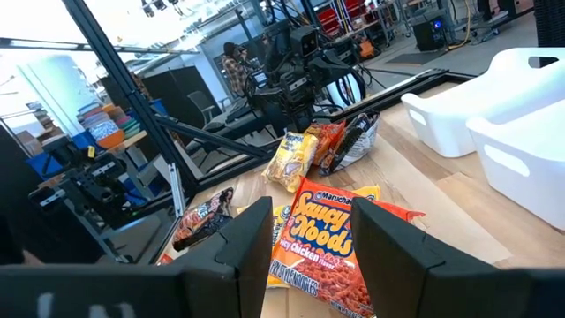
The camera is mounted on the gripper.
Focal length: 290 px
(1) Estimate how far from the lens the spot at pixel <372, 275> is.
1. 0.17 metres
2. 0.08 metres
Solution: 2.
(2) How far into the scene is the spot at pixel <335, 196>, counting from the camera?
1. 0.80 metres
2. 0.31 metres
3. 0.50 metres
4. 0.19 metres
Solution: 2.
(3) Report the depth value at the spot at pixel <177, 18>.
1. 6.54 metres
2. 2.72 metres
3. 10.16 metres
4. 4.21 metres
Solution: 4.
